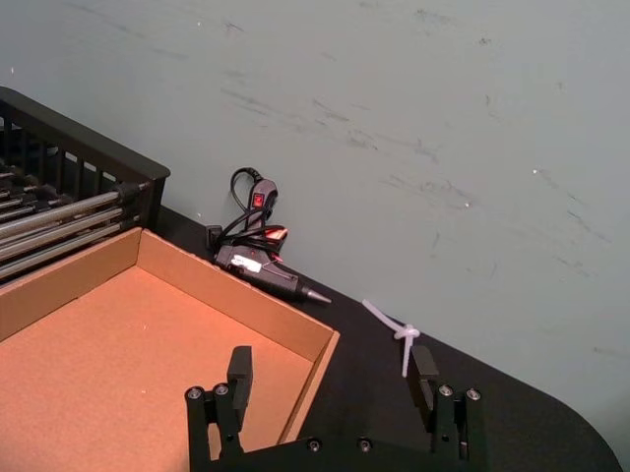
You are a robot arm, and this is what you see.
> Could you estimate how much farther the surface at x=577, y=434 is from the camera than the surface at x=75, y=362? In millimeters, please.
roughly 116 mm
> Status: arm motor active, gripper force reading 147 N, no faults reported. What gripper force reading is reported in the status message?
147 N
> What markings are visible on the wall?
The wall bears scattered dark scuffs and scratches.
> How far is the brown box near x=119, y=374 located from the surface at x=341, y=401? In millimeters, please.
roughly 164 mm
> At what distance from the camera does the brown box near x=119, y=374 appear? In millimeters, please.
roughly 259 mm
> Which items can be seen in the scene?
Cardboard box, corded tool, pale strip, metal rods, black rack, gripper
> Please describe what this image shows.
The image shows a gripper above a dark surface that holds an open cardboard box, a corded tool with a pointed tip, a pale tied strip and a black rack holding metal rods, all beside a grey wall.
